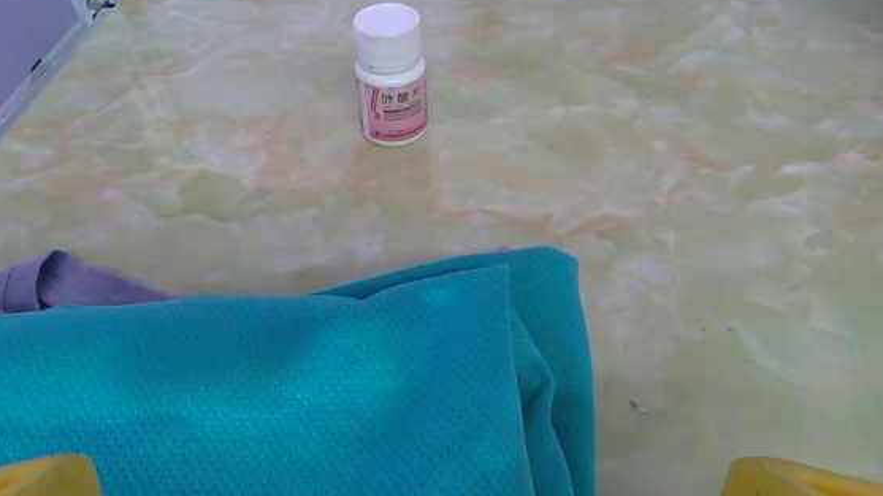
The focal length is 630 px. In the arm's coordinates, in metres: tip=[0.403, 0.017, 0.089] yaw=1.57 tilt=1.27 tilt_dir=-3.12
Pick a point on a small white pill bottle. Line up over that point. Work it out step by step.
Small white pill bottle: pixel (389, 95)
Spot straight below the gripper: (412, 484)
Error right in the image ≈ -0.012 m
Error up in the image ≈ 0.169 m
Image right, in the arm's axes = (cos(yaw), sin(yaw)) = (cos(1.57), sin(1.57)) = (0.001, 1.000)
Image up, in the arm's axes = (-sin(yaw), cos(yaw)) = (-1.000, 0.001)
Move = error right × image right + error up × image up = -0.012 × (0.001, 1.000) + 0.169 × (-1.000, 0.001) = (-0.169, -0.012) m
Goal = tip + move = (0.403, 0.017) + (-0.169, -0.012) = (0.234, 0.005) m
Distance to move = √((-0.169)² + (-0.012)²) = 0.169 m
Lined up to begin with (within 0.02 m)? 0.169 ≥ 0.02, so no
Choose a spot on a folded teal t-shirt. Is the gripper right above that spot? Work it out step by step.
Folded teal t-shirt: pixel (292, 461)
Spot straight below the gripper: (412, 484)
Error right in the image ≈ -0.022 m
Error up in the image ≈ 0.005 m
Image right, in the arm's axes = (cos(yaw), sin(yaw)) = (cos(1.57), sin(1.57)) = (0.001, 1.000)
Image up, in the arm's axes = (-sin(yaw), cos(yaw)) = (-1.000, 0.001)
Move = error right × image right + error up × image up = -0.022 × (0.001, 1.000) + 0.005 × (-1.000, 0.001) = (-0.005, -0.022) m
Goal = tip + move = (0.403, 0.017) + (-0.005, -0.022) = (0.398, -0.005) m
Distance to move = √((-0.005)² + (-0.022)²) = 0.023 m
Lined up (within 0.02 m)? 0.023 ≥ 0.02, so no
